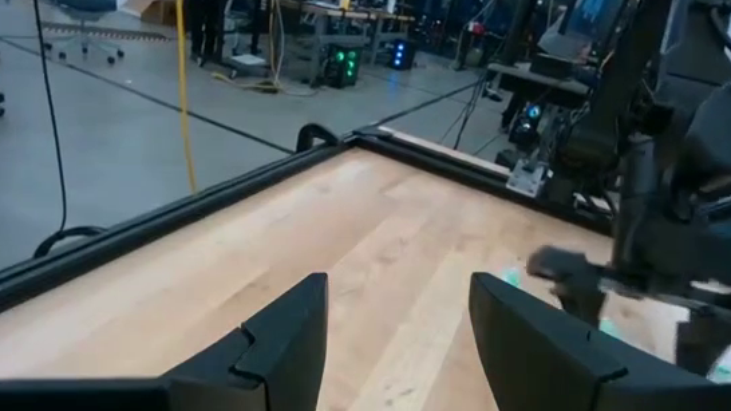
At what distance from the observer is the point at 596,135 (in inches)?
25.20

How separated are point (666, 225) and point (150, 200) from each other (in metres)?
2.154

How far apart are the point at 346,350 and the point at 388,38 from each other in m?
5.242

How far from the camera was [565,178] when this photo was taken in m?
0.702

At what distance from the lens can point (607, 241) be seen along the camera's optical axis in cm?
66.0

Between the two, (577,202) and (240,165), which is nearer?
(577,202)

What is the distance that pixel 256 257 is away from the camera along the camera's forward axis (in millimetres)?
442

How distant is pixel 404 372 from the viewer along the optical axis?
347 millimetres

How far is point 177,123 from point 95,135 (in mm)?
562

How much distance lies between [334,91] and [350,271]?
15.072 feet

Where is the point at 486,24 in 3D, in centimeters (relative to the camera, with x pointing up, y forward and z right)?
(198.7, 480.4, 133.1)

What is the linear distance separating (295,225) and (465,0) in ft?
16.730

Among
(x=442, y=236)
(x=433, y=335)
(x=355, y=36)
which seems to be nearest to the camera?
(x=433, y=335)

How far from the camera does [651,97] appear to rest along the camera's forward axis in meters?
0.361

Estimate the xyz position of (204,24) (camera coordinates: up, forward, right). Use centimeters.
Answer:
(189.7, 453.0, -169.7)

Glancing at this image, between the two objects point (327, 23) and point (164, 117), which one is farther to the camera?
point (327, 23)

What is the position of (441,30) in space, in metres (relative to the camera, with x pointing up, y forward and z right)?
(2.028, 5.051, 0.873)

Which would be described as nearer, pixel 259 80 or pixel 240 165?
pixel 240 165

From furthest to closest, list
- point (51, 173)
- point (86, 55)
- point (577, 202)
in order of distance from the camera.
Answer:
point (86, 55) > point (51, 173) > point (577, 202)

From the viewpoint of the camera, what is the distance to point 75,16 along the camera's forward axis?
13.787ft

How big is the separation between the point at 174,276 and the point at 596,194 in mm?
658

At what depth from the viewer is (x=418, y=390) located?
0.335 m

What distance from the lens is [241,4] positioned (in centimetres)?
461.6
